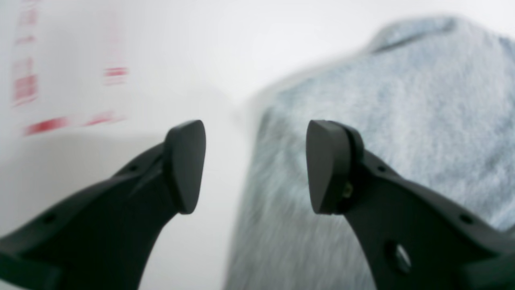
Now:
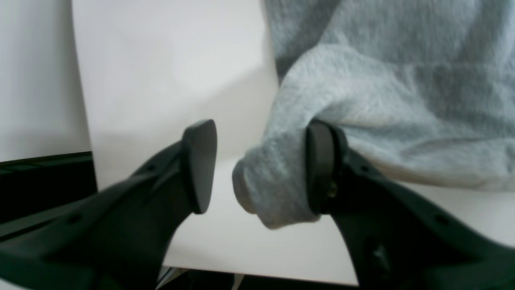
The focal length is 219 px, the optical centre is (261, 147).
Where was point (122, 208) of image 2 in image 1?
on the gripper
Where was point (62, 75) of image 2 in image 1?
out of view
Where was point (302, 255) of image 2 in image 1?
out of view
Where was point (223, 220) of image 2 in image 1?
out of view
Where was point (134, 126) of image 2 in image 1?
out of view
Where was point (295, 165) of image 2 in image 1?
moved
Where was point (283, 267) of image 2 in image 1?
out of view
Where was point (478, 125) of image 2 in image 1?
out of view
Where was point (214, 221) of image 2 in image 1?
out of view
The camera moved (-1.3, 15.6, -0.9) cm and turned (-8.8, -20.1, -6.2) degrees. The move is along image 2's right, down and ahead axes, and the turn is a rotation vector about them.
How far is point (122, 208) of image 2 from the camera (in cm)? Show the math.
Same point in image 1: it moves with the camera, so can't triangulate
Depth ≈ 6.2 cm
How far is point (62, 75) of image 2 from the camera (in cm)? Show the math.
Same point in image 1: out of view, so can't triangulate
Depth ≈ 41.4 cm
